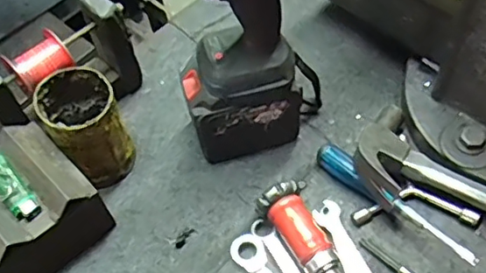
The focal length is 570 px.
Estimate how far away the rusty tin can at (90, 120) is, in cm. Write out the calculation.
Edges: (62, 69), (107, 187)
Real size ≈ 13.2 cm
Apparent size = √((107 - 62)² + (187 - 69)²) = 126 px
Depth = focal length × real size / apparent size = 570 × 13.2 / 126 = 59.7 cm
